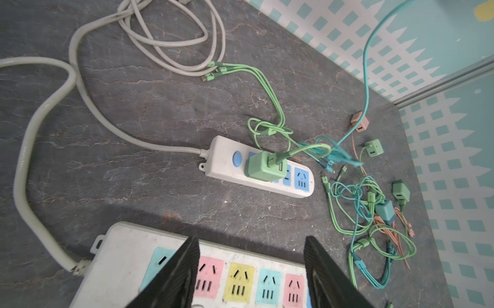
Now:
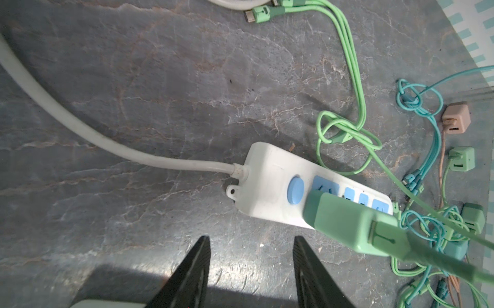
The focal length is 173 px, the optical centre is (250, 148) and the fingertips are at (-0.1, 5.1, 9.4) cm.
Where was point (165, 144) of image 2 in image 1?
[162, 142]
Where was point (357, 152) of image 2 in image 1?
[286, 145]
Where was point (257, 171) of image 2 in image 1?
[213, 149]
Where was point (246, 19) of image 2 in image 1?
[201, 80]
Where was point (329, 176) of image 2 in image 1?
[259, 152]
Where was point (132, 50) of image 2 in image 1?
[144, 99]
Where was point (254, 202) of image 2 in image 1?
[212, 164]
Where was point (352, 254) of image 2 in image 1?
[296, 213]
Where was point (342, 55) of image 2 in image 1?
[263, 91]
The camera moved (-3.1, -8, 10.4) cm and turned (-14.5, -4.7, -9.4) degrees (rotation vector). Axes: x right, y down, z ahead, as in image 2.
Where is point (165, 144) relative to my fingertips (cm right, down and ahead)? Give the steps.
Same point in image 1: (162, 142)
Lens distortion: small
Corrected for the turn = (162, 142) rotated by (14.5, 4.7, 9.4) degrees = (181, 84)
Parallax in y = 84 − 144 = -60 px
Pixels from centre = 84 − 148 = -64 px
Depth = (focal length × move down − pixels from centre × move ahead) ÷ parallax = (173 × (-8) − (-64) × 10.4) ÷ (-60) = (-1384 − (-665.6)) ÷ (-60) = -718.4 ÷ (-60) = 12.0 cm
Right of the camera = (x − centre x) × depth ÷ focal length = (165 − 250) × 12.0 ÷ 173 = -5.9 cm
Down from the camera = (y − centre y) × depth ÷ focal length = (144 − 148) × 12.0 ÷ 173 = -0.3 cm
Offset = (right, down, depth) − fingertips = (-5.9, -0.3, 12.0) − (-0.1, 5.1, 9.4) = (-5.8, -5.4, 2.6) cm
If I closed now, would that point be between the fingertips? no
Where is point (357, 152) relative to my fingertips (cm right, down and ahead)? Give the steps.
Same point in image 1: (286, 145)
Lens distortion: small
Corrected for the turn = (286, 145) rotated by (14.5, 4.7, 9.4) degrees = (306, 107)
Parallax in x = 306 − 357 = -51 px
Pixels from centre = 306 − 250 = 56 px
Depth = (focal length × move right − pixels from centre × move ahead) ÷ parallax = (173 × (-3.1) − 56 × 10.4) ÷ (-51) = (-536.3 − 582.4) ÷ (-51) = -1118.7 ÷ (-51) = 21.9 cm
Right of the camera = (x − centre x) × depth ÷ focal length = (357 − 250) × 21.9 ÷ 173 = 13.5 cm
Down from the camera = (y − centre y) × depth ÷ focal length = (152 − 148) × 21.9 ÷ 173 = 0.5 cm
Offset = (right, down, depth) − fingertips = (13.5, 0.5, 21.9) − (-0.1, 5.1, 9.4) = (13.6, -4.6, 12.5) cm
If I closed now, would that point be between the fingertips? no
